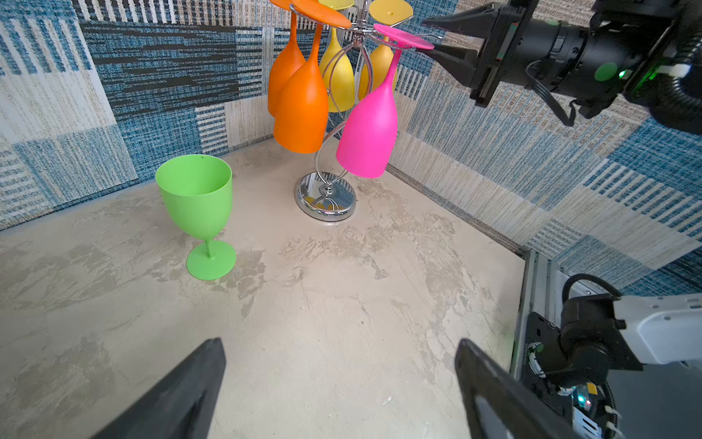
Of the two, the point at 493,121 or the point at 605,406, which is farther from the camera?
the point at 493,121

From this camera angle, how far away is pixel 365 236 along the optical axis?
54.0 cm

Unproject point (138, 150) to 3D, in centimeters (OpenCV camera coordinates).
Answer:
(-40.0, -11.6, 49.0)

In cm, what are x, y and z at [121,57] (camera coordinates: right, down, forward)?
(-35.5, -23.9, 40.0)

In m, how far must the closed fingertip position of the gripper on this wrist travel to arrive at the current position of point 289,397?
0.28

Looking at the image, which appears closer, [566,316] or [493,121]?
[566,316]

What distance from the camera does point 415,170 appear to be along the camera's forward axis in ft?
2.49

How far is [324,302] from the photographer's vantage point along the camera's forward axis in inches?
16.27

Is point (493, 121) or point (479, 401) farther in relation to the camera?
point (493, 121)

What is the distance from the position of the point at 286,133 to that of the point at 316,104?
0.06 m

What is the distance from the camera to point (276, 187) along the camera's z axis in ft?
1.91

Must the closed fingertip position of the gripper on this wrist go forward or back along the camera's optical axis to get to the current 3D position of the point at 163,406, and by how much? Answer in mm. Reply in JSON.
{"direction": "back", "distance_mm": 29}

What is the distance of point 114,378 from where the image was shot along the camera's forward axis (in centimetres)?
28.7

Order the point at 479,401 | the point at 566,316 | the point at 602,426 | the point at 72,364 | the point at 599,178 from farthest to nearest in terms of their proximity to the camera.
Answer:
the point at 599,178
the point at 602,426
the point at 566,316
the point at 72,364
the point at 479,401

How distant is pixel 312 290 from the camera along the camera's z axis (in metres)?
0.42

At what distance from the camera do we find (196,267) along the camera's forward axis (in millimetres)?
401

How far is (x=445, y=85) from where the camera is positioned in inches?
24.19

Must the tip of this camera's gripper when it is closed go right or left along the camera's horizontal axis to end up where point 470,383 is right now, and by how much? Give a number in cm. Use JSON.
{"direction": "right", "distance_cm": 4.5}

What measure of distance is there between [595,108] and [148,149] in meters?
0.71

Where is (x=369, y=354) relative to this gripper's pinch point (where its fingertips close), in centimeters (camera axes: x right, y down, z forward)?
(4.5, 15.1, 27.8)

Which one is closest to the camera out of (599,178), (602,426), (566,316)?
(566,316)

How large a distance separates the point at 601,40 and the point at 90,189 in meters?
0.75

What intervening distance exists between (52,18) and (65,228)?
0.927 feet

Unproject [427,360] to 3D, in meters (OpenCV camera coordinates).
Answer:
(0.140, 0.218, 0.387)

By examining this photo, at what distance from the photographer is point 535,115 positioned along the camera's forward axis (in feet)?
1.74

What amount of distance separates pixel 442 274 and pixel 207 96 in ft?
2.05

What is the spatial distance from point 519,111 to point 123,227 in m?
0.81
